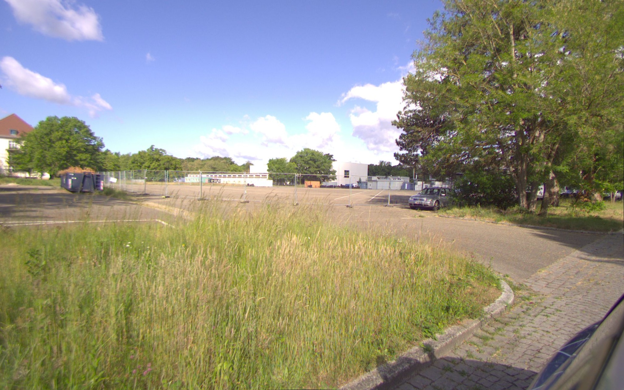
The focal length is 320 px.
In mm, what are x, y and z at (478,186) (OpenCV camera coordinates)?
(9723, -274, 18412)

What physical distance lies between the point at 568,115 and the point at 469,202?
7363mm

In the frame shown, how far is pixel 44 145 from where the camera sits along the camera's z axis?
61253 millimetres

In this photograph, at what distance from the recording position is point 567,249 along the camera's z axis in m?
8.41

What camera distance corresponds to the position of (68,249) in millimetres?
4105

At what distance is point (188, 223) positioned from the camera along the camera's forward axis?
4.49m

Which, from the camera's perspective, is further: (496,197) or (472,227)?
(496,197)

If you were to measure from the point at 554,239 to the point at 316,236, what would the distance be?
27.2 feet

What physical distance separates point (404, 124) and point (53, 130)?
67.5 m

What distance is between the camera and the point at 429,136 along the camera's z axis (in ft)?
86.9

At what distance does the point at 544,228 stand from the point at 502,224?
4.63 ft

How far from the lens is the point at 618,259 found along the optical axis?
712 cm

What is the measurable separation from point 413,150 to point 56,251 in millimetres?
22862

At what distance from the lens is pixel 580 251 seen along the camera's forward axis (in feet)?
26.8

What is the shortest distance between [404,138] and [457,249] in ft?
59.3

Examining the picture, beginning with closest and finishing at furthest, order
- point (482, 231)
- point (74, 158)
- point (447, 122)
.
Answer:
point (482, 231) → point (447, 122) → point (74, 158)

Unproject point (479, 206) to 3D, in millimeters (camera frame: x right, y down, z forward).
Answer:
(9164, 764, 17212)

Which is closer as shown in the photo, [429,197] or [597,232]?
[597,232]

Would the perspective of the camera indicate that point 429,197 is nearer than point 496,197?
No

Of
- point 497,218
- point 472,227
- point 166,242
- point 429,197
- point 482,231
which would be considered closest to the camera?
point 166,242

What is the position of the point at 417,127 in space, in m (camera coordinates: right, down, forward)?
(8.02, -4.48, 23.54)

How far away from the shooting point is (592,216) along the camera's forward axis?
1488 centimetres

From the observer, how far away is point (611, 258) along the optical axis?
7344mm
